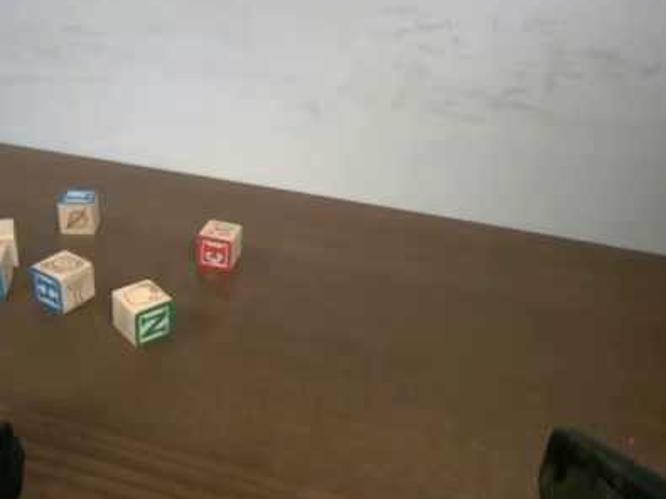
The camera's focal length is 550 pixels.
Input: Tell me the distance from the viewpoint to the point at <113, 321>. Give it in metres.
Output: 0.378 metres
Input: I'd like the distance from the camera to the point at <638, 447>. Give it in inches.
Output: 14.1 inches
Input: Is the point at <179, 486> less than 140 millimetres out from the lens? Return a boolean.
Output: false
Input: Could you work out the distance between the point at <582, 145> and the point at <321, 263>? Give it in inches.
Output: 11.9 inches
